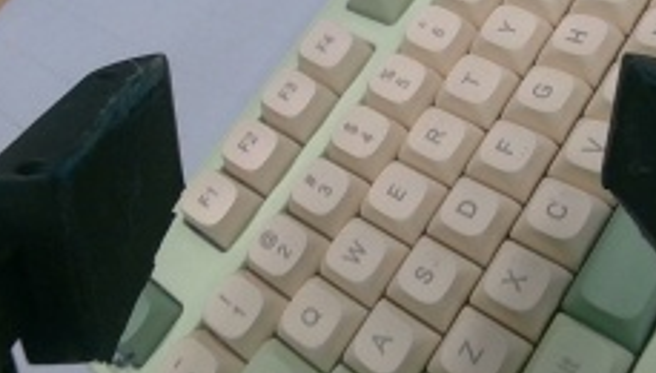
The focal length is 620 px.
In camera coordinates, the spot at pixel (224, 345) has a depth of 6 in.
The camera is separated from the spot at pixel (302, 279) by 6 in.
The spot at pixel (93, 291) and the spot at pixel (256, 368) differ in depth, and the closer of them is the spot at pixel (93, 291).
